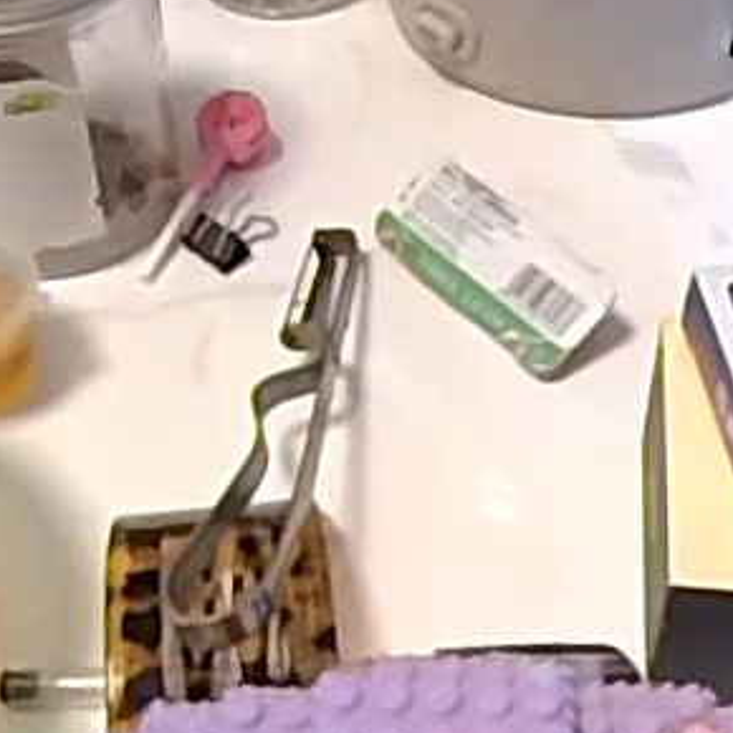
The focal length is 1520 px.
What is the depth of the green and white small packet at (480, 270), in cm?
45.0
